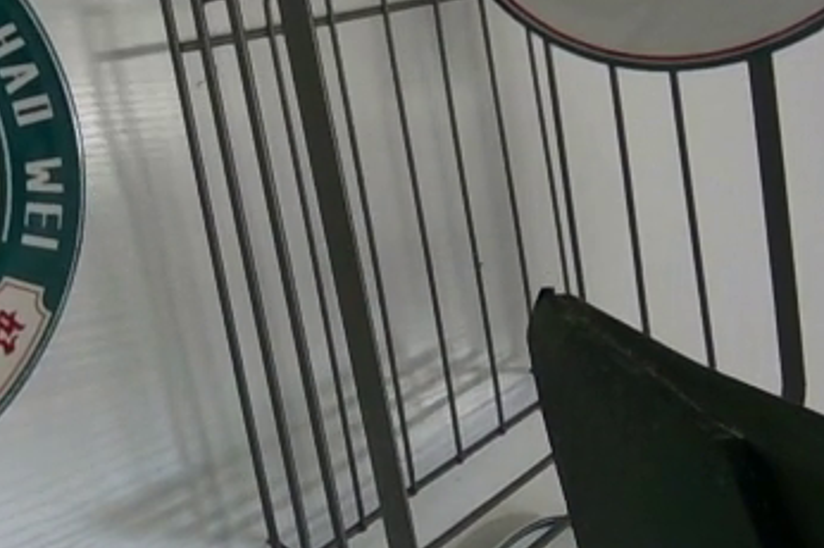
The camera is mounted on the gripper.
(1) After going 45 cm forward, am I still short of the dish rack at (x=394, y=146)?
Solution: No.
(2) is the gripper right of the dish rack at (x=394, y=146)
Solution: No.
